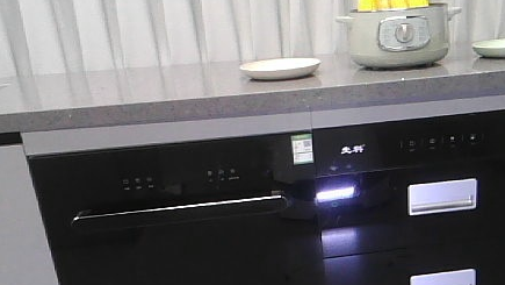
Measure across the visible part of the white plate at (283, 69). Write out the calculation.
Real span ≈ 17.9 cm
Endpoints: (240, 69), (316, 69)
Span in the image = 316 - 240 = 76 px
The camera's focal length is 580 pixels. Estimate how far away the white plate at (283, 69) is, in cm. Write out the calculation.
Distance = focal length · real span / span in the image = 580 · 17.9 / 76 = 136.6 cm
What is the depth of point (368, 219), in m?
1.345
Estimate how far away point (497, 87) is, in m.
1.260
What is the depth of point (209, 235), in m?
1.297
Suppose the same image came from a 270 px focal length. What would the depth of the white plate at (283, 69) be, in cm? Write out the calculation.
Distance = focal length · real span / span in the image = 270 · 17.9 / 76 = 63.6 cm
